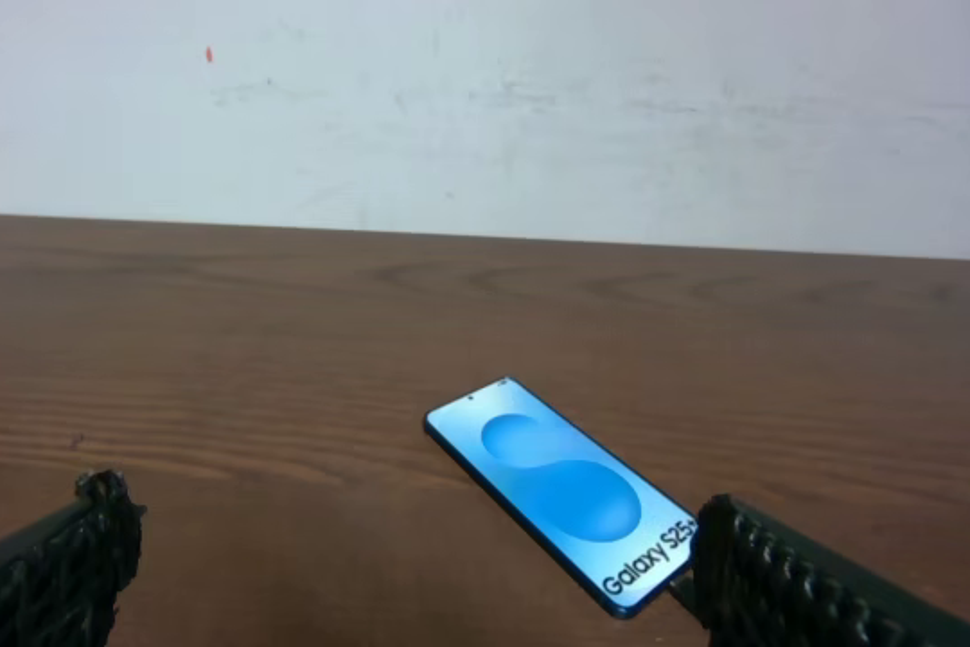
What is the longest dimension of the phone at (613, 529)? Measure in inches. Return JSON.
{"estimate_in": 6.0}
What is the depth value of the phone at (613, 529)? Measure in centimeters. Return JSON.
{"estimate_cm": 29.0}
